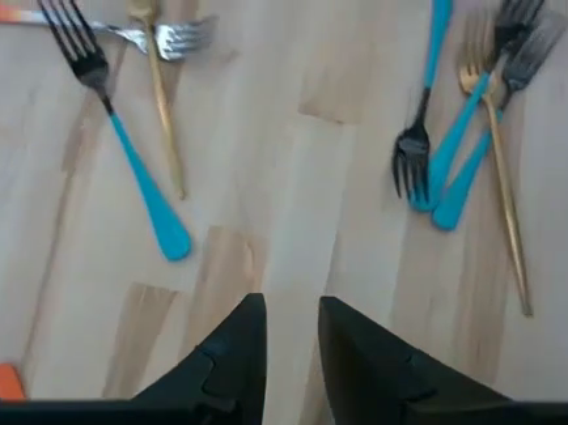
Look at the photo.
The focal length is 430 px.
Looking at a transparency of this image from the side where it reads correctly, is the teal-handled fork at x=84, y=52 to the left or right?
left
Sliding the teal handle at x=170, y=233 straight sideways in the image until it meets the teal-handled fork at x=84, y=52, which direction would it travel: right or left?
left
